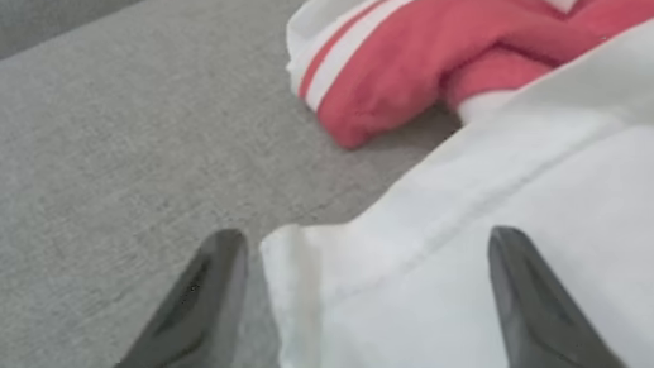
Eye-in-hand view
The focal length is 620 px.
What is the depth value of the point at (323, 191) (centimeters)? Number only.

15

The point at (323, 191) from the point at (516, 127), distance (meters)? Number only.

0.05

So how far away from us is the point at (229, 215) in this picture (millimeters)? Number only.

147

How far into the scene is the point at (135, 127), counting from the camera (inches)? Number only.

7

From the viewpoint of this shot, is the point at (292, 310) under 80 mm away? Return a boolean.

false

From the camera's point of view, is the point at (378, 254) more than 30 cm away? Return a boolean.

false

